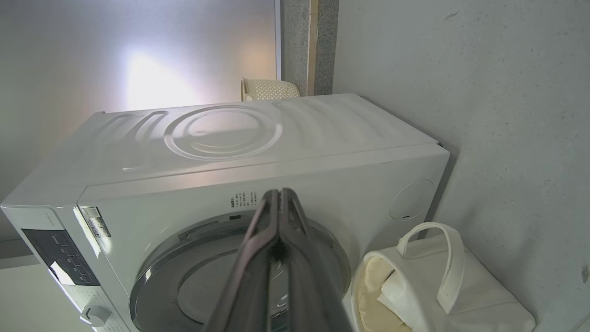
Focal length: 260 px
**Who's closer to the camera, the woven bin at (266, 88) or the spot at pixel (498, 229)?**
the spot at pixel (498, 229)

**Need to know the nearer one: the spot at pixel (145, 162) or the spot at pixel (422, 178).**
the spot at pixel (145, 162)

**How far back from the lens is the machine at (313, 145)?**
565mm

